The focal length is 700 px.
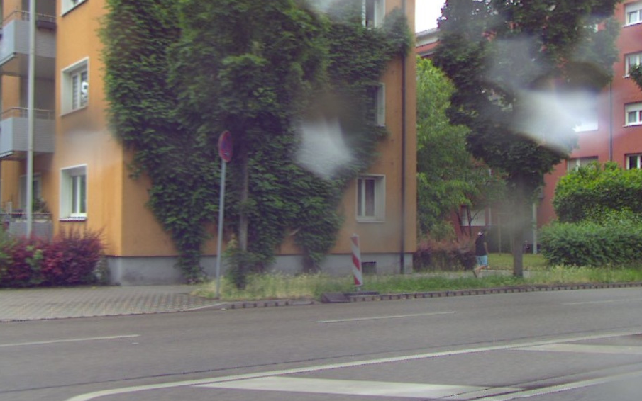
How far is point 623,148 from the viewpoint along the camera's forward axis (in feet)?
141

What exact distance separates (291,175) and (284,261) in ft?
7.62

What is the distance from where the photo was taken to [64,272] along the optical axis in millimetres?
15568

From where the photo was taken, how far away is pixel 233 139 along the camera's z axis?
48.1 feet

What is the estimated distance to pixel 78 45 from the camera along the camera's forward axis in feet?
59.6

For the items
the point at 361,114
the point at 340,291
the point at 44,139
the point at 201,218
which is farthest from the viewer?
the point at 361,114

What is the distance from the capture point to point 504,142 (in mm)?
19371

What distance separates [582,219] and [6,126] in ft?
65.1

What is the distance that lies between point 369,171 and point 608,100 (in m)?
26.9

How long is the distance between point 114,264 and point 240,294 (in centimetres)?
421

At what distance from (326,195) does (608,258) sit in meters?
11.7

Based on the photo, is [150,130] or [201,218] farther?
[201,218]

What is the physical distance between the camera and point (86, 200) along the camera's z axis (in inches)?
691

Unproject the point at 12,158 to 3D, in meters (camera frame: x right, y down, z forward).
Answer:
(-10.28, -1.37, 22.15)

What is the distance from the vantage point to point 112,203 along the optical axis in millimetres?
16318

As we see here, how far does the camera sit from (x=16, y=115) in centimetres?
1883

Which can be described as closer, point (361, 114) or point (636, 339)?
point (636, 339)

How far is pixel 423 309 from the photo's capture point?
12447mm

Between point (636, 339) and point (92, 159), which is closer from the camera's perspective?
point (636, 339)

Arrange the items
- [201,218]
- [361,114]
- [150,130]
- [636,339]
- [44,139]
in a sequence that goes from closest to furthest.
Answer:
1. [636,339]
2. [150,130]
3. [201,218]
4. [44,139]
5. [361,114]

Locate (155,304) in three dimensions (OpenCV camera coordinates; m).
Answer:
(-3.07, 1.85, 12.63)

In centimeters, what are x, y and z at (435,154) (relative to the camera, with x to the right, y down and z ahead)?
(561, -225, 3629)

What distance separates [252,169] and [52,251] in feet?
18.8
